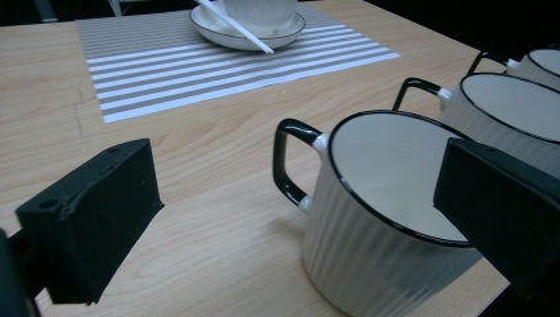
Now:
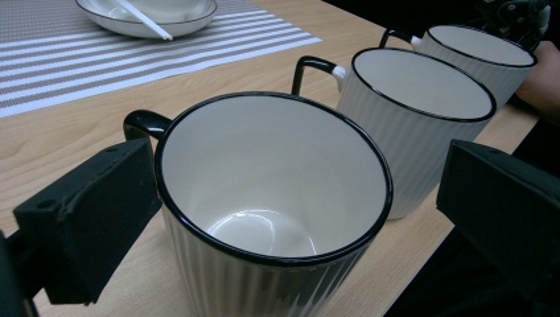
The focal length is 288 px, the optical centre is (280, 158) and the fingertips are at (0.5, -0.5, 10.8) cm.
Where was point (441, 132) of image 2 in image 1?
[552, 154]
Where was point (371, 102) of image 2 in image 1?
[482, 123]
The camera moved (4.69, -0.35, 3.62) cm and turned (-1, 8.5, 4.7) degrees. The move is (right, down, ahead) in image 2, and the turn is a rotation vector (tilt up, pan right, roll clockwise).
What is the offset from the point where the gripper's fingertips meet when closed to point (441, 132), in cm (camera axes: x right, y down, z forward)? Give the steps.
In image 1: (552, 154)
Lens distortion: small
Corrected for the turn = (552, 154) rotated by (1, -8.5, -4.7) degrees = (480, 132)
Disparity in x = 480 − 441 = 39 px
Pixels from centre = 480 − 280 = 200 px
Depth = (focal length × move right − pixels from centre × move ahead) ÷ disparity = (288 × 4.69 − 200 × 3.62) ÷ 39 = (1350.72 − 724) ÷ 39 = 626.72 ÷ 39 = 16.1 cm
Right of the camera = (x − centre x) × depth ÷ focal length = (441 − 280) × 16.1 ÷ 288 = 9.0 cm
Down from the camera = (y − centre y) × depth ÷ focal length = (132 − 158) × 16.1 ÷ 288 = -1.5 cm
From the fingertips = (right, down, depth) − fingertips = (9.0, -1.5, 16.1) − (0.5, -0.5, 10.8) = (8.5, -1.0, 5.3) cm
Between the fingers? no
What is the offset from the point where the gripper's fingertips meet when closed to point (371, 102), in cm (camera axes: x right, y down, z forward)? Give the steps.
In image 1: (482, 123)
Lens distortion: small
Corrected for the turn = (482, 123) rotated by (1, -8.5, -4.7) degrees = (421, 108)
Disparity in x = 421 − 371 = 50 px
Pixels from centre = 421 − 280 = 141 px
Depth = (focal length × move right − pixels from centre × move ahead) ÷ disparity = (288 × 4.69 − 141 × 3.62) ÷ 50 = (1350.72 − 510.42) ÷ 50 = 840.3 ÷ 50 = 16.8 cm
Right of the camera = (x − centre x) × depth ÷ focal length = (371 − 280) × 16.8 ÷ 288 = 5.3 cm
Down from the camera = (y − centre y) × depth ÷ focal length = (102 − 158) × 16.8 ÷ 288 = -3.3 cm
From the fingertips = (right, down, depth) − fingertips = (5.3, -3.3, 16.8) − (0.5, -0.5, 10.8) = (4.8, -2.8, 6.0) cm
Between the fingers? no
